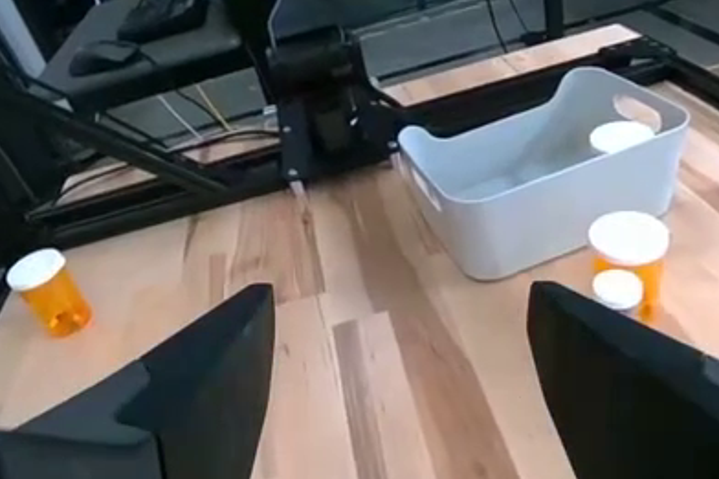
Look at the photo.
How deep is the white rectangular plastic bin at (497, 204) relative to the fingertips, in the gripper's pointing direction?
About 277 millimetres, forward only.
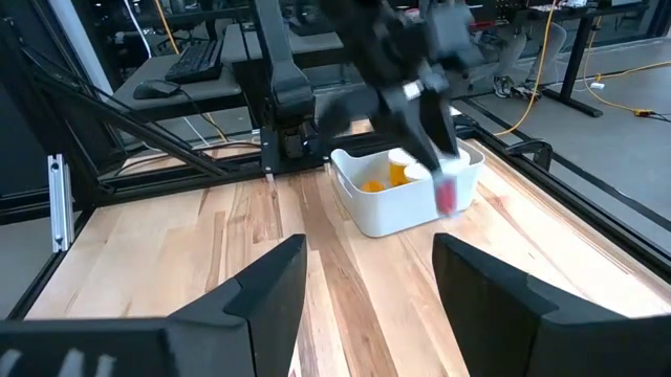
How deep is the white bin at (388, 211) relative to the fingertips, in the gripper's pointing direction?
About 303 millimetres, forward only.
